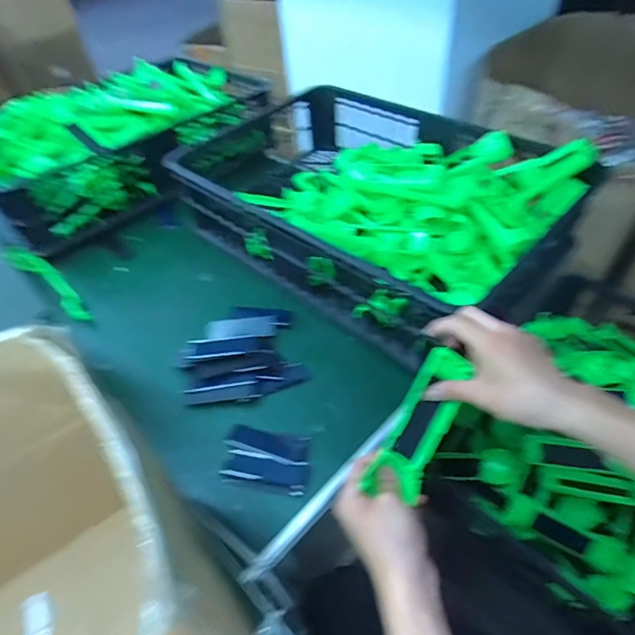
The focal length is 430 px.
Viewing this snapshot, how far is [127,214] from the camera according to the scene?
906 mm

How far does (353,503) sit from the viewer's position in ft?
1.262

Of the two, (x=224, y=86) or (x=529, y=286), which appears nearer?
(x=529, y=286)

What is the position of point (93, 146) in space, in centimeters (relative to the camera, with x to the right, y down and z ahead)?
(-41.7, -31.7, 79.7)

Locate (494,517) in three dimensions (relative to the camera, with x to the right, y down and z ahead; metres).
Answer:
(0.280, 0.316, 0.679)

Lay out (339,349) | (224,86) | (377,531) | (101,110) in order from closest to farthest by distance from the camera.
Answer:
(377,531)
(339,349)
(101,110)
(224,86)

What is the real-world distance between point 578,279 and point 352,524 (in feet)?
2.796

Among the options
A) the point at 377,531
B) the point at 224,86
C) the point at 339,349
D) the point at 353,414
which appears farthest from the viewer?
the point at 224,86

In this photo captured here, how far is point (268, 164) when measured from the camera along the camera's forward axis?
3.184 ft

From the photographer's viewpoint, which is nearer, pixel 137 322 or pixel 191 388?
pixel 191 388

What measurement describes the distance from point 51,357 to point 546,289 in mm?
1023

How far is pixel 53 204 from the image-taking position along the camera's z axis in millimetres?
770

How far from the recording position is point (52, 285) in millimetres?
713

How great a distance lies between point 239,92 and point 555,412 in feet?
3.209

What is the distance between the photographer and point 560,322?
1.022 metres

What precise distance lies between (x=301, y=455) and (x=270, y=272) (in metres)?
0.315

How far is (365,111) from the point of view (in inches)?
34.49

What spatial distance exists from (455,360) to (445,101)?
1210 mm

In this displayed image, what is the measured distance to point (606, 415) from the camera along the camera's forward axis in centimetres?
35.3

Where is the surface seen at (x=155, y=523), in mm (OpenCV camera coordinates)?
(-70, 89, 185)

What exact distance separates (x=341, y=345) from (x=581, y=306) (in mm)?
722

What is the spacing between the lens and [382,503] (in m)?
0.370

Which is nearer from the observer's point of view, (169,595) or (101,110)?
(169,595)
